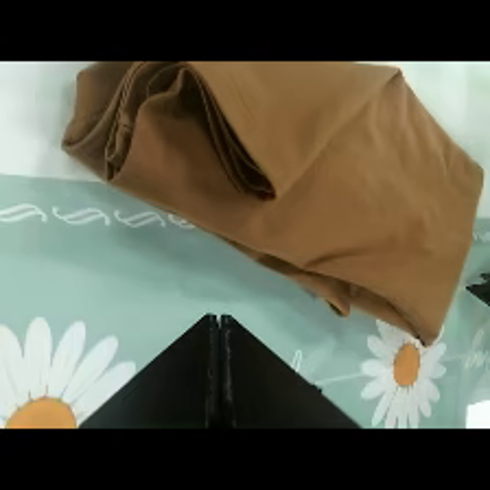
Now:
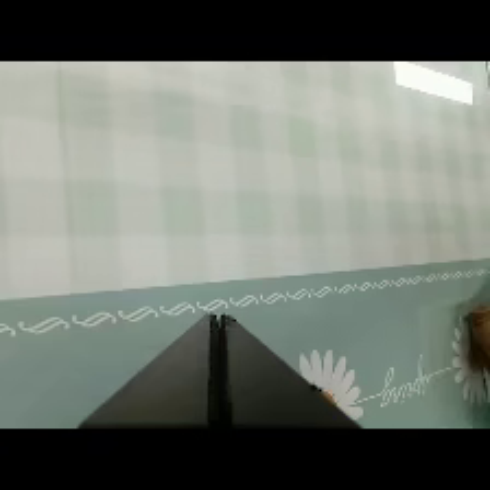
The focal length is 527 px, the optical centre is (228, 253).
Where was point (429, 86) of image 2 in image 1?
out of view
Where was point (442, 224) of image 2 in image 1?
out of view
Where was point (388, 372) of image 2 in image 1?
[477, 332]
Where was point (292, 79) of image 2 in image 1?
out of view
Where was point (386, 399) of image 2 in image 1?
[470, 359]
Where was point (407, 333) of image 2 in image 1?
out of view
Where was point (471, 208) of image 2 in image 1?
out of view
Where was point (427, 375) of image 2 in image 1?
out of view
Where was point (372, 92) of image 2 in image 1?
out of view
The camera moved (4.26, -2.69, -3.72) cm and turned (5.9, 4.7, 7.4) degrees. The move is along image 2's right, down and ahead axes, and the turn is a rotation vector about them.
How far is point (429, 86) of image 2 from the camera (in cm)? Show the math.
Match in image 1: out of view, so can't triangulate
Depth by eye ≈ 71.5 cm
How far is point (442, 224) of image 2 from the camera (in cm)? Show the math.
Match in image 1: out of view, so can't triangulate
Depth by eye ≈ 69.0 cm
